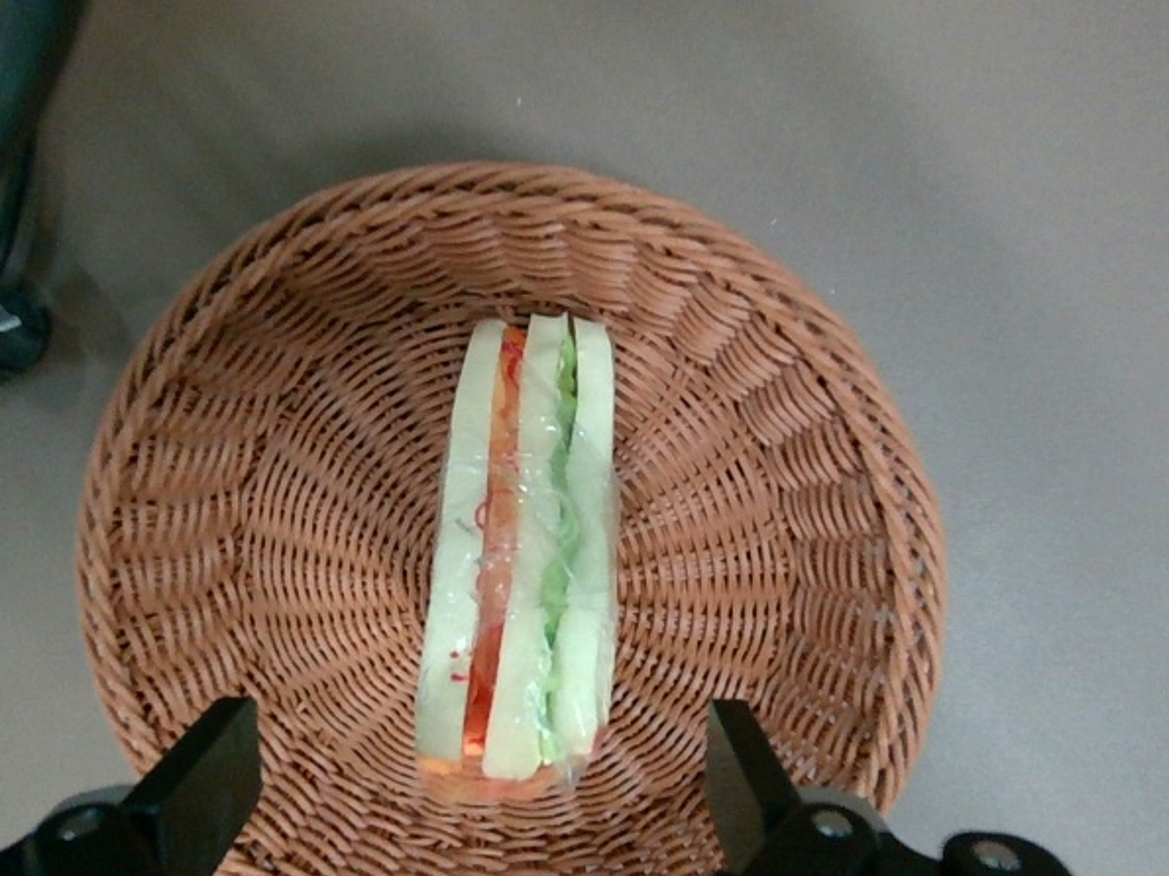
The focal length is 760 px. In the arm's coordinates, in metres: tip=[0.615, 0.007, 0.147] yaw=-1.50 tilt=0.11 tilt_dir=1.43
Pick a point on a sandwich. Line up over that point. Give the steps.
Sandwich: at (525, 554)
Where the gripper would land: (506, 664)
Error right in the image ≈ 0.003 m
Error up in the image ≈ 0.023 m
Image right, in the arm's axes = (cos(yaw), sin(yaw)) = (cos(-1.50), sin(-1.50)) = (0.071, -0.997)
Image up, in the arm's axes = (-sin(yaw), cos(yaw)) = (0.997, 0.071)
Move = error right * image right + error up * image up = 0.003 * (0.071, -0.997) + 0.023 * (0.997, 0.071) = (0.023, -0.001) m
Goal = tip + move = (0.615, 0.007) + (0.023, -0.001) = (0.638, 0.006) m
Distance to move = sqrt(0.023^2 + (-0.001)^2) = 0.023 m
Lined up before moving (within 0.02 m)? 0.023 >= 0.02, so no
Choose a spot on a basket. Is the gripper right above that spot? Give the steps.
Basket: at (796, 554)
Where the gripper would land: (506, 664)
Error right in the image ≈ 0.092 m
Error up in the image ≈ 0.001 m
Image right, in the arm's axes = (cos(yaw), sin(yaw)) = (cos(-1.50), sin(-1.50)) = (0.071, -0.997)
Image up, in the arm's axes = (-sin(yaw), cos(yaw)) = (0.997, 0.071)
Move = error right * image right + error up * image up = 0.092 * (0.071, -0.997) + 0.001 * (0.997, 0.071) = (0.008, -0.092) m
Goal = tip + move = (0.615, 0.007) + (0.008, -0.092) = (0.623, -0.085) m
Distance to move = sqrt(0.008^2 + (-0.092)^2) = 0.092 m
Lined up (within 0.02 m)? 0.092 >= 0.02, so no
